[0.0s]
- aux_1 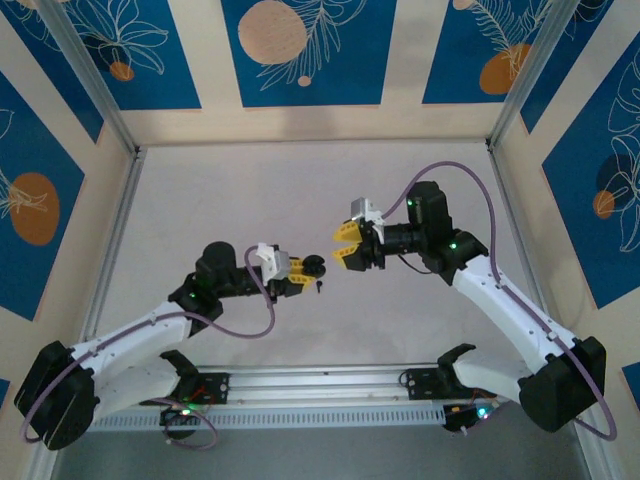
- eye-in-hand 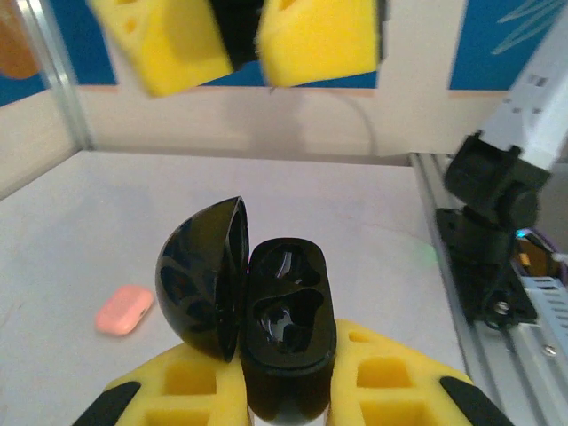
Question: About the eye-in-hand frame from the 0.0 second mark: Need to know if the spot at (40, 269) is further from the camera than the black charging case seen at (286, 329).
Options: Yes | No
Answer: Yes

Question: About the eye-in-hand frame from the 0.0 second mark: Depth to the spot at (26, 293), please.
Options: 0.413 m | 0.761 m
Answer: 0.413 m

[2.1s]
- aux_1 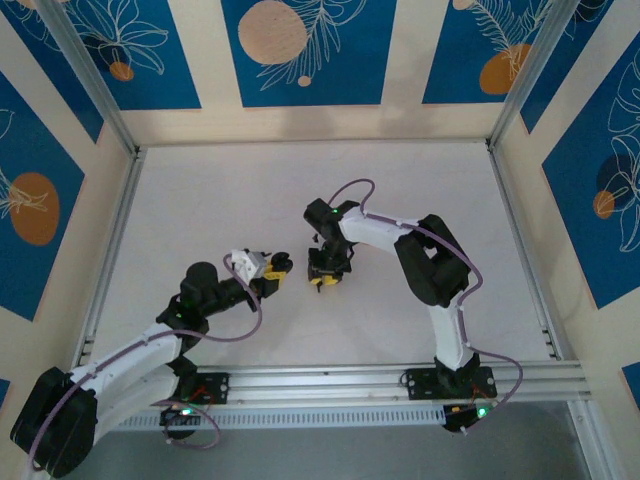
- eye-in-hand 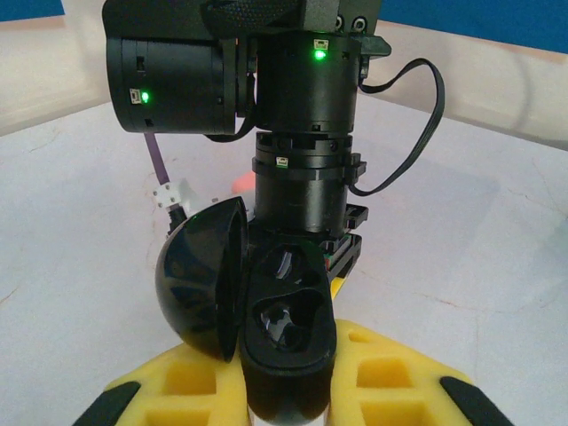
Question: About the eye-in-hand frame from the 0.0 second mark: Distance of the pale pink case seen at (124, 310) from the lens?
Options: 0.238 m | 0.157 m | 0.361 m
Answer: 0.361 m

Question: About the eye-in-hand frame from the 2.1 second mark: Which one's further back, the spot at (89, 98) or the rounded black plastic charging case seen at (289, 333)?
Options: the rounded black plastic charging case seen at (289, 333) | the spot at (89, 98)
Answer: the spot at (89, 98)

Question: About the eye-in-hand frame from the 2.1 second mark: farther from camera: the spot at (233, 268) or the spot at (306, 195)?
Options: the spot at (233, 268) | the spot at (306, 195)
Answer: the spot at (306, 195)

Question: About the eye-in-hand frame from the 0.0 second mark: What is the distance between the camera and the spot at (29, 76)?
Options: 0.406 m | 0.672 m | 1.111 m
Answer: 0.672 m

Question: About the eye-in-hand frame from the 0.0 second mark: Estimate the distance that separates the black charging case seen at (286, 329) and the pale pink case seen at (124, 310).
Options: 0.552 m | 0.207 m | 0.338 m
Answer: 0.338 m

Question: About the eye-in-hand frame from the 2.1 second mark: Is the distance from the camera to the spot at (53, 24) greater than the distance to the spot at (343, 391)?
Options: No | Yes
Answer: Yes

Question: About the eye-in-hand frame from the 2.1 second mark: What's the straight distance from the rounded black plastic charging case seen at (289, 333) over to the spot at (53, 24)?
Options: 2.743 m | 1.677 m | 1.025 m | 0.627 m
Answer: 0.627 m

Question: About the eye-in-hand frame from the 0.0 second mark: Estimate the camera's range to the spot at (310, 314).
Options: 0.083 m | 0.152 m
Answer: 0.083 m

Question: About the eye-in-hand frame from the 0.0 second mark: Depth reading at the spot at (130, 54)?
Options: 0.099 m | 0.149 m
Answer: 0.099 m

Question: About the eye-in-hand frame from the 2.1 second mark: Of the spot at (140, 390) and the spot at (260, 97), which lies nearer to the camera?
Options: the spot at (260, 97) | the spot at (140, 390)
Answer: the spot at (140, 390)

